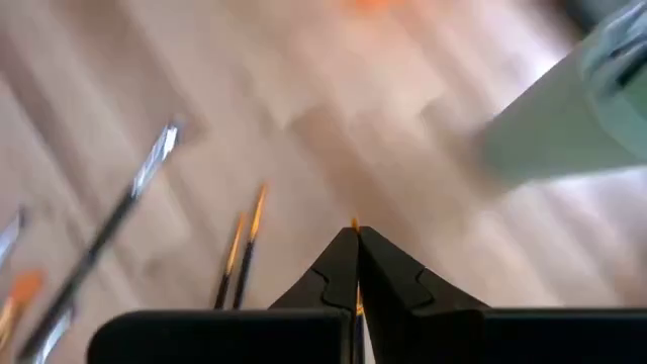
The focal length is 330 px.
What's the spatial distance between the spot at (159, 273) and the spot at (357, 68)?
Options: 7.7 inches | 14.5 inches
7.7 inches
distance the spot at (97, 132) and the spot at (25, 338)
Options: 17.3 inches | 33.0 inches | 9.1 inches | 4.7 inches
4.7 inches
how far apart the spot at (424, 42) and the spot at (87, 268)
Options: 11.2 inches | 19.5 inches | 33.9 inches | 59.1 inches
11.2 inches
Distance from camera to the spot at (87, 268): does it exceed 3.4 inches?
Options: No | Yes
Yes
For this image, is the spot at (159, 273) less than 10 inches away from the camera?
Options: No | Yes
Yes
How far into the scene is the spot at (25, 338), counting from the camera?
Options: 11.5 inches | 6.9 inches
6.9 inches
